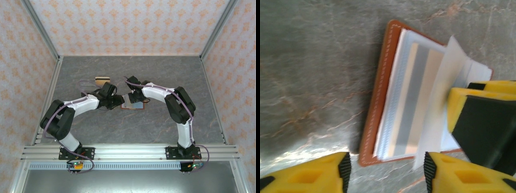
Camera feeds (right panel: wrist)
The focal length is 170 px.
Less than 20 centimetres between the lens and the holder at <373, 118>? Yes.
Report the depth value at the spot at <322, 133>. 11.0 centimetres.
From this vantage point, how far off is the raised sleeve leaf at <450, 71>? 15.6 centimetres.
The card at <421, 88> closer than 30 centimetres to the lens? Yes.
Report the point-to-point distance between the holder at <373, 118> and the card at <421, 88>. 4.7 centimetres.
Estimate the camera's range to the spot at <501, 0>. 18.3 centimetres.
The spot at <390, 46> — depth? 11.6 centimetres.
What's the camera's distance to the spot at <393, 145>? 13.7 centimetres.
